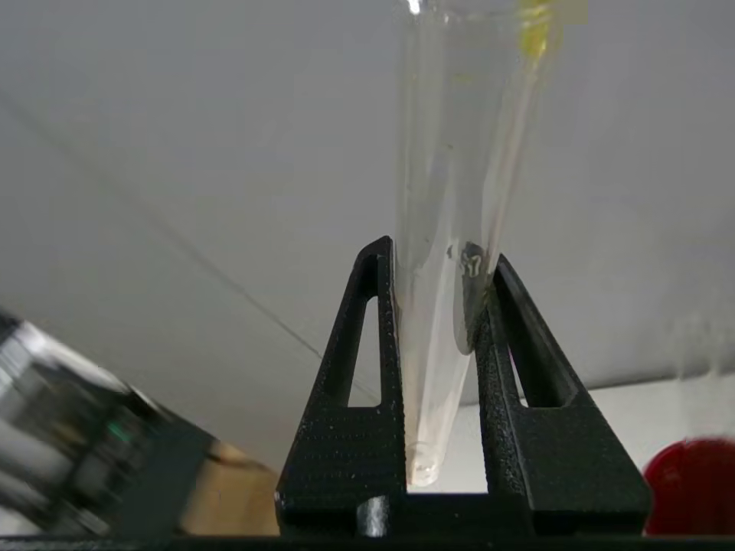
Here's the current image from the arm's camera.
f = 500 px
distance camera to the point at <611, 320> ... 377mm
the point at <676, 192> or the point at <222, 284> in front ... The point at <676, 192>
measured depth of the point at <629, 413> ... 407mm
